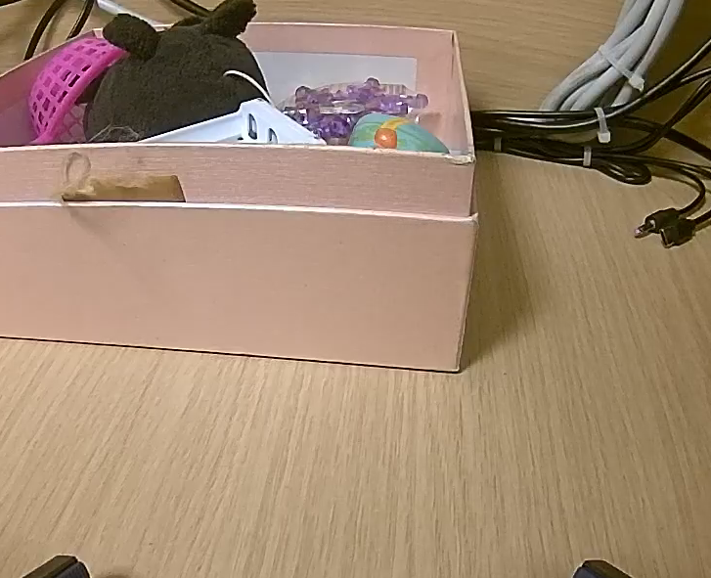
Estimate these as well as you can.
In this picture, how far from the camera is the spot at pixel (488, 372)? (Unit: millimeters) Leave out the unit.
213
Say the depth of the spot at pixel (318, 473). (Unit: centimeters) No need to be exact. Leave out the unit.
17
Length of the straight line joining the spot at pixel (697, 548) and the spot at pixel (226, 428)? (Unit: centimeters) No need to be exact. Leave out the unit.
12
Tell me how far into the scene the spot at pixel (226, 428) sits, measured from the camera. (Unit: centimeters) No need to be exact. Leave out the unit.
19
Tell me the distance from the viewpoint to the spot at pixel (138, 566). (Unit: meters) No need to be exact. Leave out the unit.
0.15
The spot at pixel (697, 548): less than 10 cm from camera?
No
